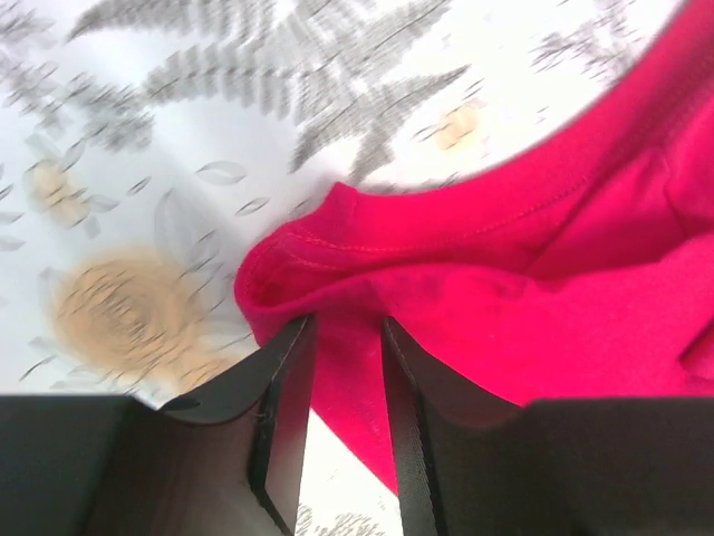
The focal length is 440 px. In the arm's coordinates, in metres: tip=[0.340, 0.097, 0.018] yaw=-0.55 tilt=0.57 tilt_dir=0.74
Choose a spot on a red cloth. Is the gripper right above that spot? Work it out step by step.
Red cloth: pixel (553, 274)
Where the gripper would land: (344, 324)
Gap right in the picture ≈ 0.074 m
Gap up in the picture ≈ 0.015 m
Picture right, in the arm's axes = (cos(yaw), sin(yaw)) = (cos(-0.55), sin(-0.55)) = (0.853, -0.523)
Picture up, in the arm's axes = (-sin(yaw), cos(yaw)) = (0.523, 0.853)
Move = gap right * picture right + gap up * picture up = 0.074 * (0.853, -0.523) + 0.015 * (0.523, 0.853) = (0.071, -0.026) m
Target = tip + move = (0.340, 0.097) + (0.071, -0.026) = (0.411, 0.071) m
Distance to move = sqrt(0.071^2 + (-0.026)^2) = 0.076 m
Lined up (within 0.02 m)? 0.076 >= 0.02, so no
